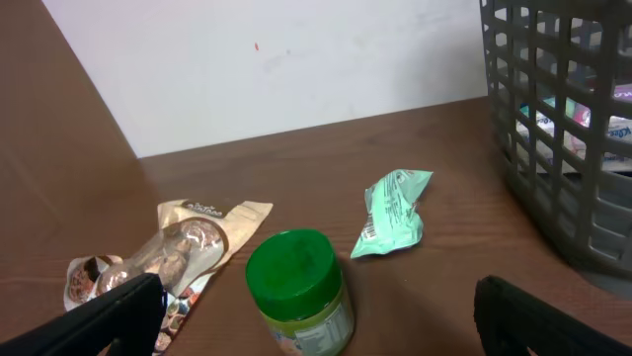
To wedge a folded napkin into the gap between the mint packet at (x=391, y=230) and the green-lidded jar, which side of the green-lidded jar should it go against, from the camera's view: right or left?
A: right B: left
A
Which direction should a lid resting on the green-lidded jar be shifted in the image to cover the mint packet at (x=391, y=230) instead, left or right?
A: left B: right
B
